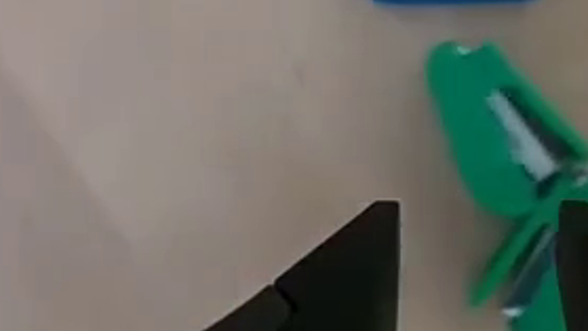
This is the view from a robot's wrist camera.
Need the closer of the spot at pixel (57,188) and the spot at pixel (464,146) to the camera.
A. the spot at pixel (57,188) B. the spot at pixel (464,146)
B.
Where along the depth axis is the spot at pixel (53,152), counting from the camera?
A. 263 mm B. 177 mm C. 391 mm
B.
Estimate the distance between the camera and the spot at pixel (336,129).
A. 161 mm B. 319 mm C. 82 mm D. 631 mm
A.
